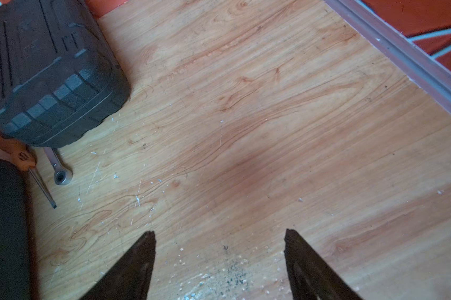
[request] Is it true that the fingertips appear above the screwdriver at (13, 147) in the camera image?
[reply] no
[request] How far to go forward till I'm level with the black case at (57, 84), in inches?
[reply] 5.0
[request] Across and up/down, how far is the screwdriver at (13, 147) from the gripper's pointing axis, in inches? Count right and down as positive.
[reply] -11.1, 1.1
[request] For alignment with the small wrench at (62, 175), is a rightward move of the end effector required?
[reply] no
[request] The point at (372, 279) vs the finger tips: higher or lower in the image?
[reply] lower
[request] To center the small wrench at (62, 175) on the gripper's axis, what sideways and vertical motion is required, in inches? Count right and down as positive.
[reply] -8.0, 2.0
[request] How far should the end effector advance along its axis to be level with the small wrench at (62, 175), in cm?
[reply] 11.9
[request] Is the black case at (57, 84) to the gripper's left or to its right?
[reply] left
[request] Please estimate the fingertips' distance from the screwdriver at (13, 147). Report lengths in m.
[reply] 0.319
